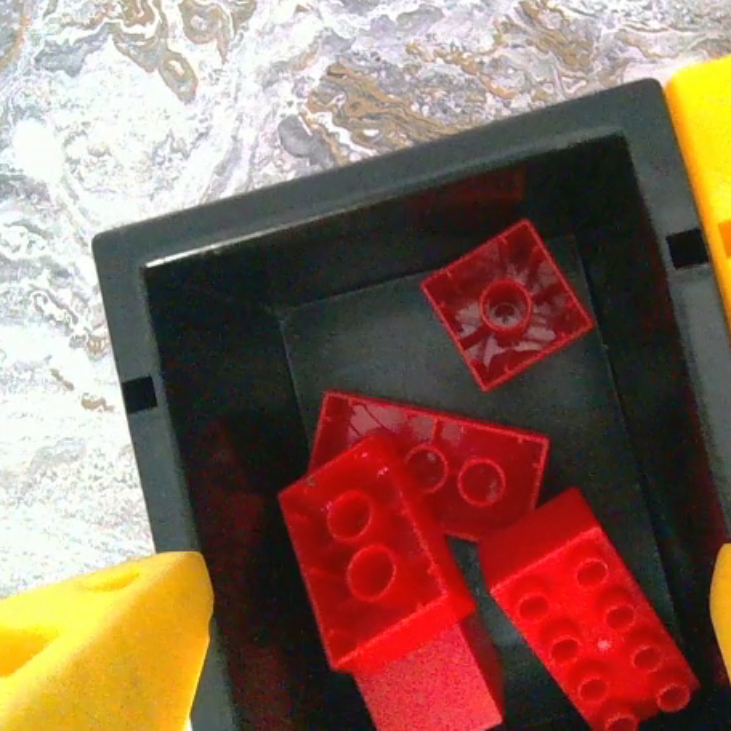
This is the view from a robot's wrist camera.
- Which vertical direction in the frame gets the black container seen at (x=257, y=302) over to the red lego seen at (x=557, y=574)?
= down
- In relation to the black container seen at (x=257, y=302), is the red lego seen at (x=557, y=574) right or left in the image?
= right
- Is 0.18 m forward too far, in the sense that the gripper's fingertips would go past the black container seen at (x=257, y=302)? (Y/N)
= Y
